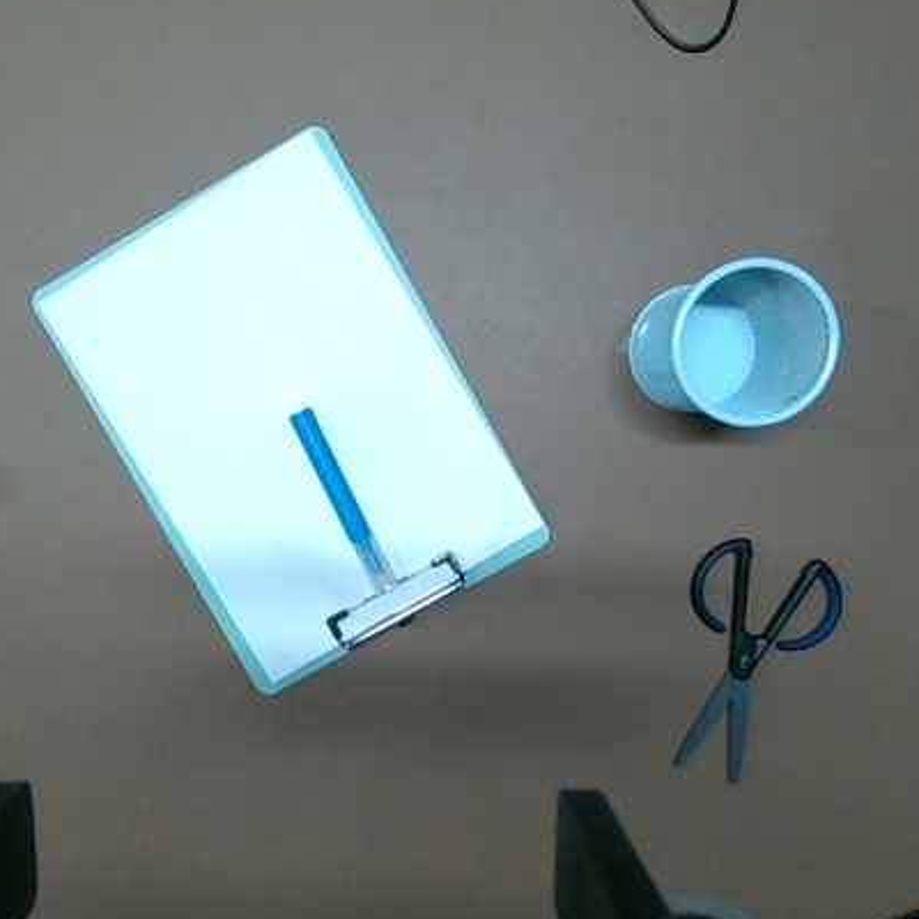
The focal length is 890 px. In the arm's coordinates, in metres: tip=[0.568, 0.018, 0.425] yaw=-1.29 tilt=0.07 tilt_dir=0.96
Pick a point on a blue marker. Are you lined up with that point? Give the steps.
Blue marker: at (322, 460)
Where the gripper would land: (368, 541)
Error right in the image ≈ -0.028 m
Error up in the image ≈ 0.053 m
Image right, in the arm's axes = (cos(yaw), sin(yaw)) = (cos(-1.29), sin(-1.29)) = (0.277, -0.961)
Image up, in the arm's axes = (-sin(yaw), cos(yaw)) = (0.961, 0.277)
Move = error right × image right + error up × image up = -0.028 × (0.277, -0.961) + 0.053 × (0.961, 0.277) = (0.043, 0.042) m
New position = tip + move = (0.568, 0.018) + (0.043, 0.042) = (0.611, 0.060) m
Length of the move = √(0.043² + 0.042²) = 0.060 m
Lined up (within 0.02 m)? 0.060 ≥ 0.02, so no
